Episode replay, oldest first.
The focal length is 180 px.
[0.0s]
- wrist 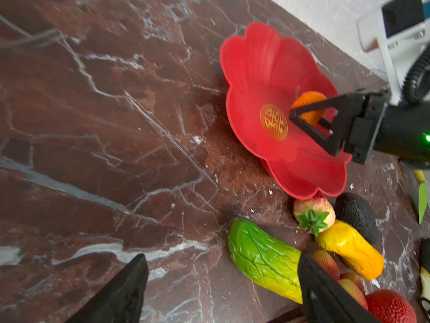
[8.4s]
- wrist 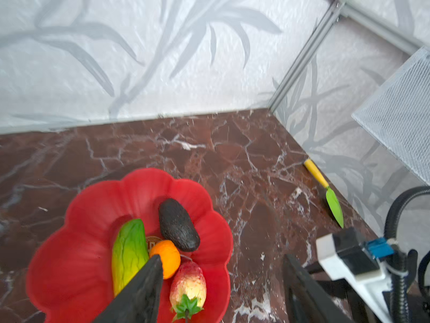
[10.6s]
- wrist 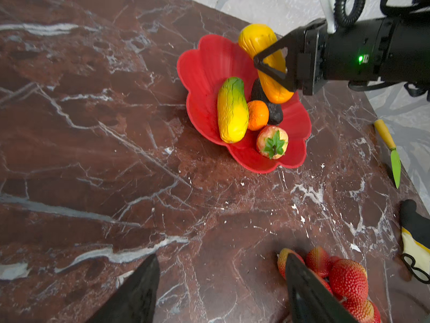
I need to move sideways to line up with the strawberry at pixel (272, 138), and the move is 8.1 cm right.
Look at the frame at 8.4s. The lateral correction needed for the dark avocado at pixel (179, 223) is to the left.
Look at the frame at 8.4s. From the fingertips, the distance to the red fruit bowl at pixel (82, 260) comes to 25.4 cm.
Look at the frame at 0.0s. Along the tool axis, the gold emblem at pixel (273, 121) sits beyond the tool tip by 23.3 cm.
